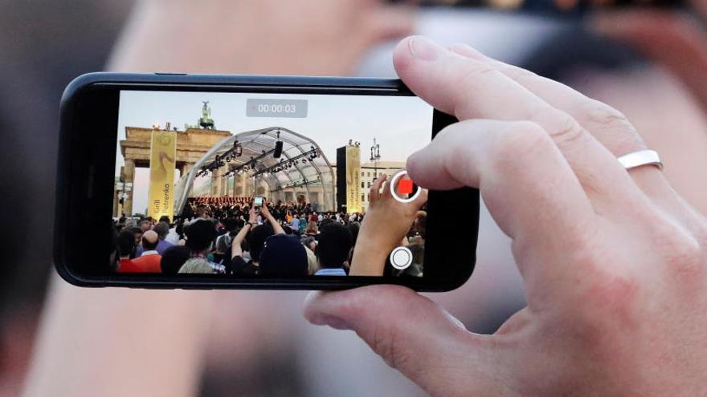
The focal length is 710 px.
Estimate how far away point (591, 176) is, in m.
0.196
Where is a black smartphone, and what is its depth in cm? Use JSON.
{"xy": [238, 160], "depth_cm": 25.8}
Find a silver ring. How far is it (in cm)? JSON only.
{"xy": [640, 159], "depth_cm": 21.3}
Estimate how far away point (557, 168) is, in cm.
18.7
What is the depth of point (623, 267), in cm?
18.9
